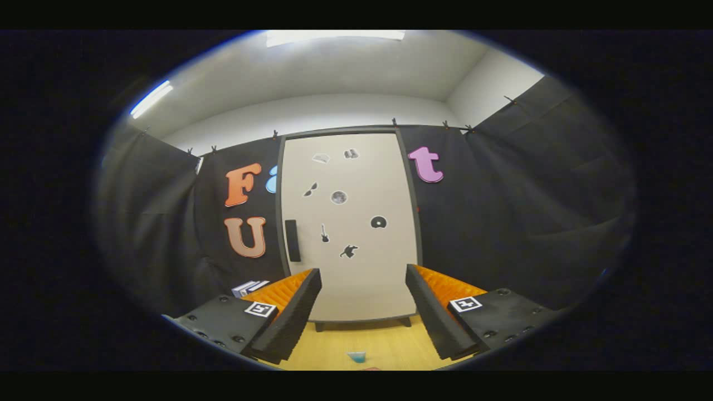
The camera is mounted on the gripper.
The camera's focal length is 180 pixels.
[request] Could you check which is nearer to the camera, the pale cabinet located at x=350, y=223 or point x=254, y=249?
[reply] the pale cabinet located at x=350, y=223
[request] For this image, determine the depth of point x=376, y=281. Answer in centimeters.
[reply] 55.1 centimeters
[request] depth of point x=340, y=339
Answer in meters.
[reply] 0.509 meters
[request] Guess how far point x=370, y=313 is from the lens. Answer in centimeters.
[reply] 54.3 centimeters
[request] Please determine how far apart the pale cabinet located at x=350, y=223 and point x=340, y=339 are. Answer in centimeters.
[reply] 51.7 centimeters
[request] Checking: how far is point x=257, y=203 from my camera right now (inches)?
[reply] 37.6 inches
